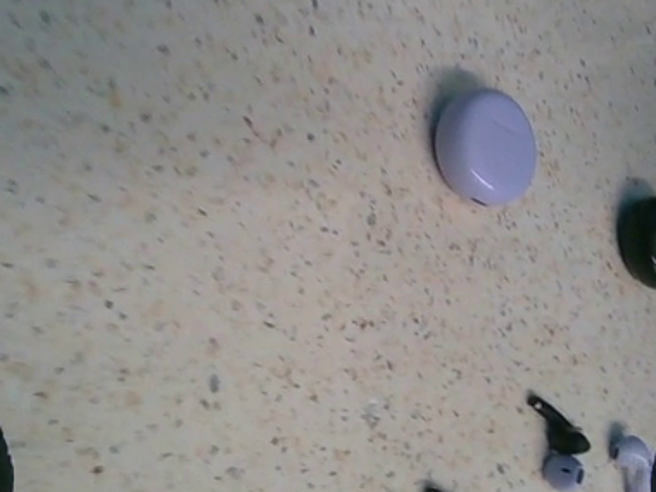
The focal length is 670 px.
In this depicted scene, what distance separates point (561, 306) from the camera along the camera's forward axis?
1.037 ft

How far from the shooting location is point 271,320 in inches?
8.87

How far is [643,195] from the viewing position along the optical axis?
1.205 ft

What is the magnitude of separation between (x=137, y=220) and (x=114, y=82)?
0.140 ft

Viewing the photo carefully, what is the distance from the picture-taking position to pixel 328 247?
24.1cm

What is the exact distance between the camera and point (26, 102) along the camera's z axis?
18.5 centimetres

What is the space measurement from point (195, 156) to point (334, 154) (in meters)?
0.055

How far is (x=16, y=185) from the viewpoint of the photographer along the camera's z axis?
0.182 metres

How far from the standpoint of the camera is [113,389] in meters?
0.193

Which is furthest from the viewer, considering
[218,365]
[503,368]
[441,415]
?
[503,368]

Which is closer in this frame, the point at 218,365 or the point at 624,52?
the point at 218,365

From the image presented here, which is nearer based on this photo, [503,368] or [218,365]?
[218,365]

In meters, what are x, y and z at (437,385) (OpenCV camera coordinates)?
(0.043, 0.054, 0.266)

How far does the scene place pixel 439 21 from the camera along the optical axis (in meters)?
0.286

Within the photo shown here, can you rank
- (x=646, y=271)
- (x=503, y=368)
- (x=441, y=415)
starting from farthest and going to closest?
(x=646, y=271), (x=503, y=368), (x=441, y=415)

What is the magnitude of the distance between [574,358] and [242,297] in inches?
6.95

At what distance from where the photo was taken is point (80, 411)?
0.614ft

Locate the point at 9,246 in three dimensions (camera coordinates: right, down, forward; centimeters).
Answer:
(-8.6, 0.0, 18.0)

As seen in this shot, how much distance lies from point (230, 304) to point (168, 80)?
7.4 centimetres

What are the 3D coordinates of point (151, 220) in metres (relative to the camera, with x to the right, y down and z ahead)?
(-0.054, -0.008, 0.204)

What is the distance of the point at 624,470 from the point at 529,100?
0.606ft

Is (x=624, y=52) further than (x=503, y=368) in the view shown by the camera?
Yes

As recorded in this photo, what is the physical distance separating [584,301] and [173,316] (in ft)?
0.686
